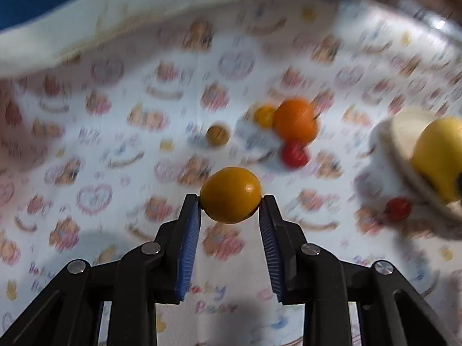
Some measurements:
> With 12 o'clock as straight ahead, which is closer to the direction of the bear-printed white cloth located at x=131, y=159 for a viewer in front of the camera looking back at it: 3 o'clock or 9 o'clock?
3 o'clock
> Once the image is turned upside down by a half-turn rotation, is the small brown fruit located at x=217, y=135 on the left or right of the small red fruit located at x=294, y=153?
Right
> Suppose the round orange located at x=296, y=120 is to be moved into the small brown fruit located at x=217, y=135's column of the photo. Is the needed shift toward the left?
Yes
